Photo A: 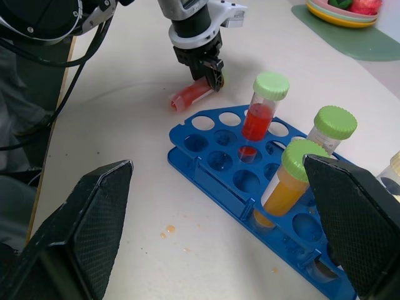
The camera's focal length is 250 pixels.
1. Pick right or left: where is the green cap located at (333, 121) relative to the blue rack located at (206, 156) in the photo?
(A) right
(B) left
(A)
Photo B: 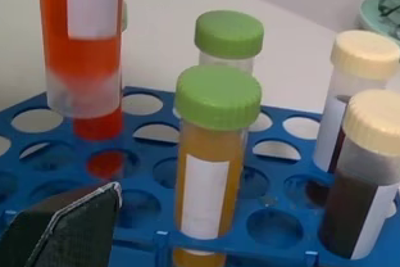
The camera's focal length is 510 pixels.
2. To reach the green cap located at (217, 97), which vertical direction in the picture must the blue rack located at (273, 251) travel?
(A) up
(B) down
(A)
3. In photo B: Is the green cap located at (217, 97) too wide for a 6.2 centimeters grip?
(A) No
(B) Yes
(A)
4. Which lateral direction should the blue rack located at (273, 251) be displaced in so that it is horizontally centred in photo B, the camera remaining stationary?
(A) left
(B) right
(A)
